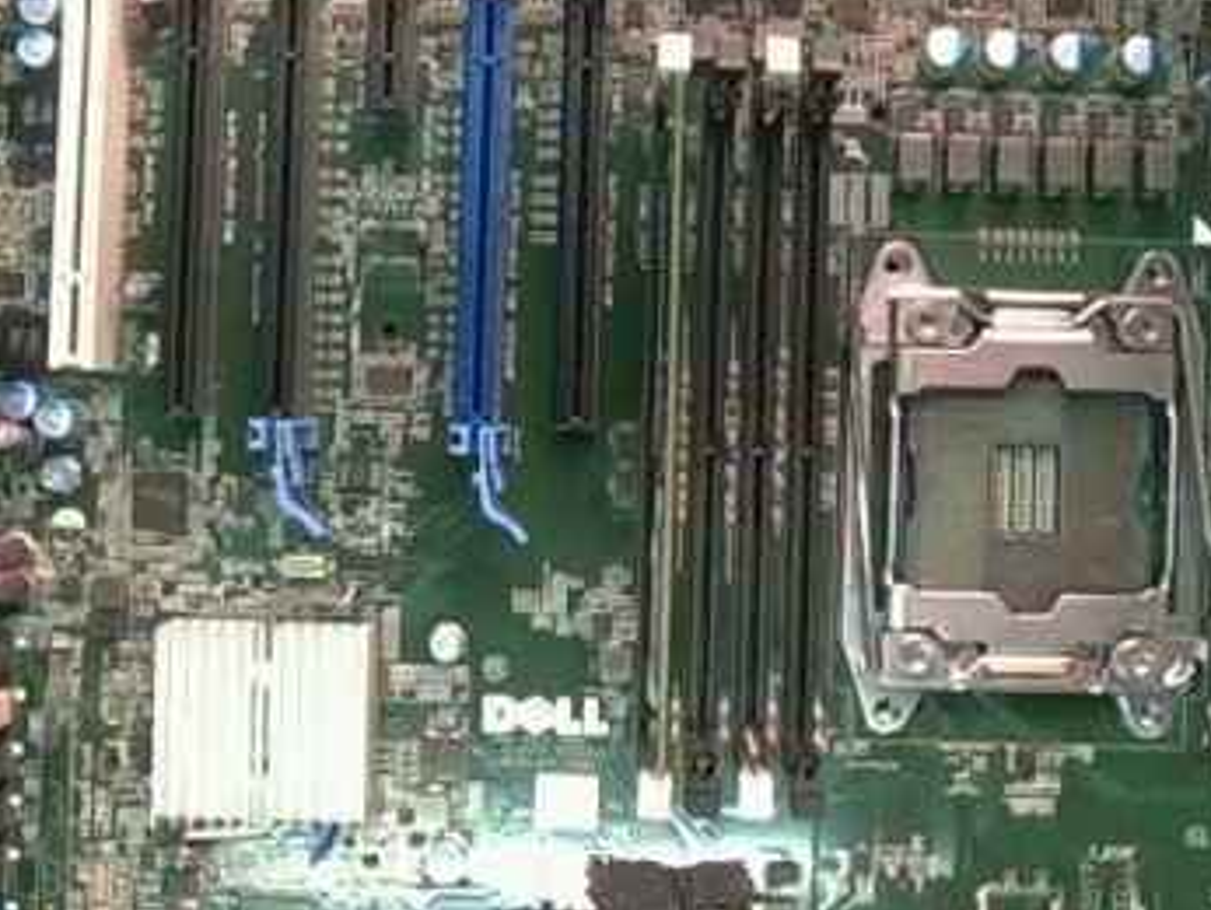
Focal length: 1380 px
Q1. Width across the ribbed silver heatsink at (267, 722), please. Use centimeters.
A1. 4.4 cm.

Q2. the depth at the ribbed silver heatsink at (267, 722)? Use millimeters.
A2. 283 mm.

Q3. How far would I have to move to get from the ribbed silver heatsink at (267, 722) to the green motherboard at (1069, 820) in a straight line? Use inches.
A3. 6.7 in.

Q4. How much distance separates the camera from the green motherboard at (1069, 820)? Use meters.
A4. 0.292 m.

